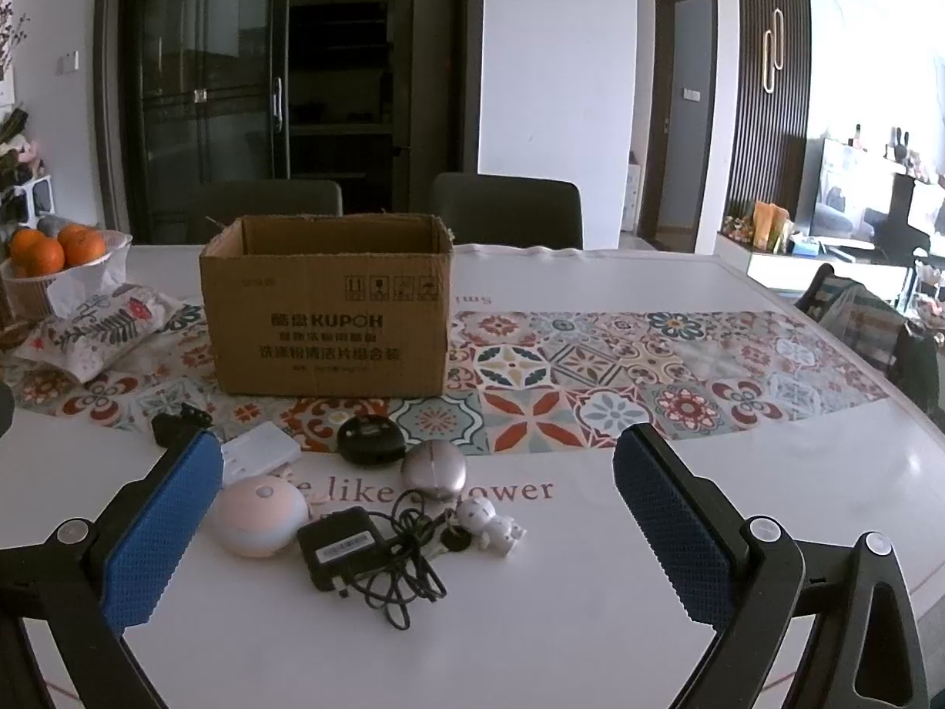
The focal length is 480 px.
I'm curious how wide the open cardboard box is. Give it in cm. A rough figure will do. Tell me briefly.
=> I'd estimate 23 cm.
From where this photo was taken, how far away is the white tabletop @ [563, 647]? Give it in cm. A rough figure will do. Tell me briefly.
=> About 22 cm from the camera.
Could you figure out which of the open cardboard box and the patterned runner is farther away? Tell me briefly.
=> The patterned runner, I'd say.
